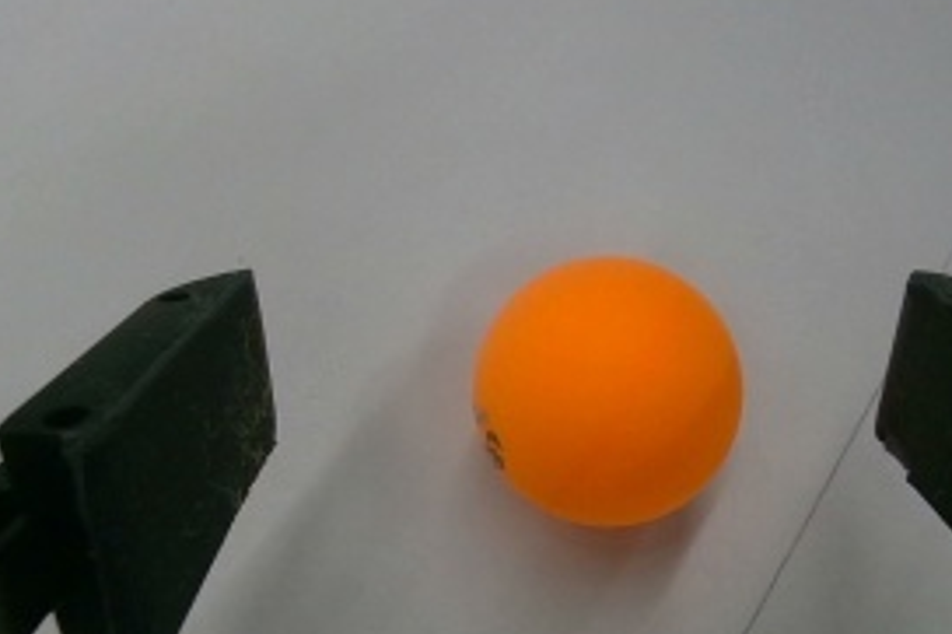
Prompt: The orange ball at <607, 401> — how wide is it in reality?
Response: 1.4 inches.

